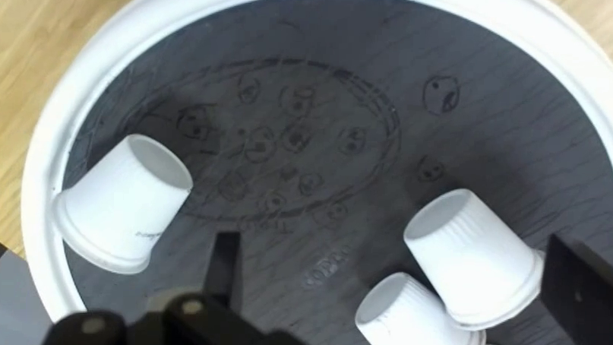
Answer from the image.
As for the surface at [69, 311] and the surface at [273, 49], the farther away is the surface at [69, 311].
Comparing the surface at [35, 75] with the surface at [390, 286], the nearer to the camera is the surface at [390, 286].
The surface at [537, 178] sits 25 cm from the camera.
